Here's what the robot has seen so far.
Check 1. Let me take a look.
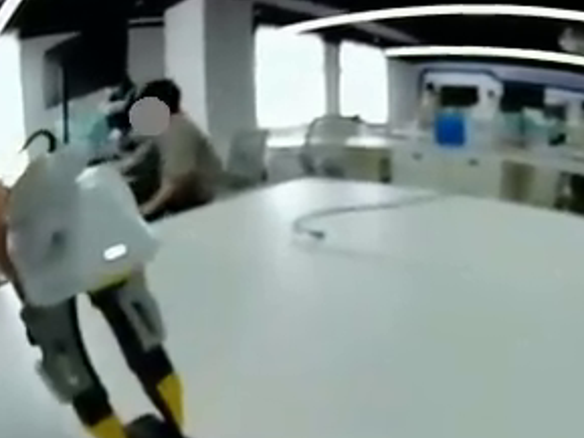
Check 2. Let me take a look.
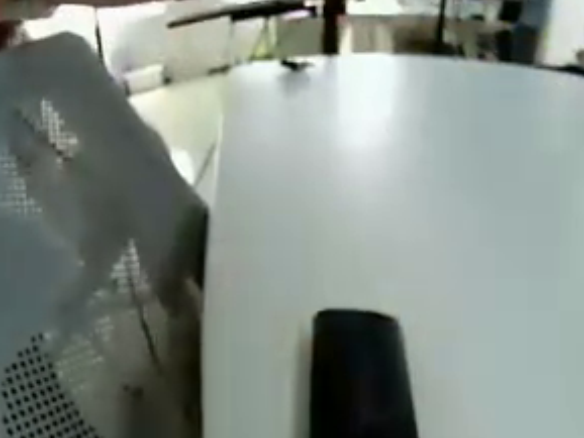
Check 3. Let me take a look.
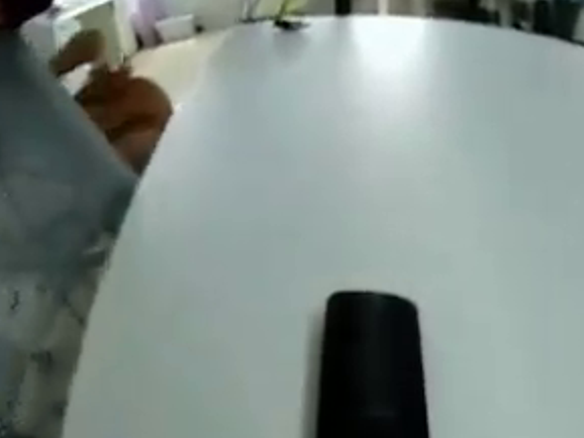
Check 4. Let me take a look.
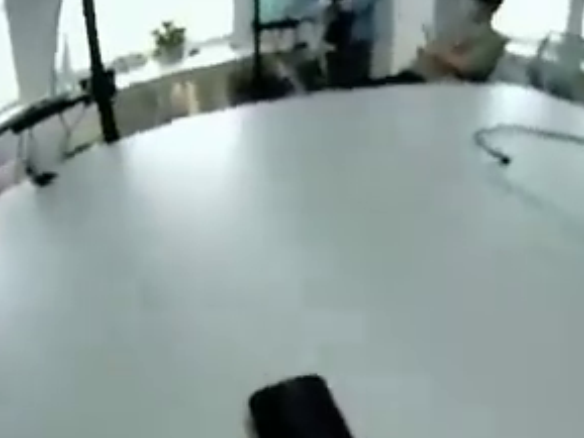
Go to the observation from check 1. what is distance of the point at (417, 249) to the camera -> 64.5 centimeters
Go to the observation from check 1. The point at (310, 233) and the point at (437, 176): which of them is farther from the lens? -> the point at (437, 176)
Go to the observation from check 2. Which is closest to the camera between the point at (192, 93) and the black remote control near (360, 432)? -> the black remote control near (360, 432)
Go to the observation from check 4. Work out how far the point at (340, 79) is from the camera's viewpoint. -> 243.0 centimeters
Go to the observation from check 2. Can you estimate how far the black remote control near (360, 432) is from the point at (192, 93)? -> 372.7 centimeters
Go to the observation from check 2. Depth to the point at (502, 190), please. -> 28.1 centimeters
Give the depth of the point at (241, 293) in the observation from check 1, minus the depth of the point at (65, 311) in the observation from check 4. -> 24.8 centimeters
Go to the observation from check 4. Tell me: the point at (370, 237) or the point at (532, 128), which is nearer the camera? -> the point at (370, 237)
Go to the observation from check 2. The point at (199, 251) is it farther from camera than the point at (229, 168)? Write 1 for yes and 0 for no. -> 0
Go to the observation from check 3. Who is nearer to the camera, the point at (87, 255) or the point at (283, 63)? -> the point at (87, 255)
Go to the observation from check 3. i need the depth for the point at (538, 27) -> 190.7 centimeters
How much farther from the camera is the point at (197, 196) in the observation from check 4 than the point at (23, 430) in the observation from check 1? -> 12.7 centimeters
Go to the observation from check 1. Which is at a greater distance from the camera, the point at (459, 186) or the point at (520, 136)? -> the point at (520, 136)
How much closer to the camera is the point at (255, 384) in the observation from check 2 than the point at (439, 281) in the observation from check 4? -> 9.5 centimeters
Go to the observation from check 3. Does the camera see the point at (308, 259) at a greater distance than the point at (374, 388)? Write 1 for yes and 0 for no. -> 1
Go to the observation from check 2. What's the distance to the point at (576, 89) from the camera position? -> 61.7 centimeters
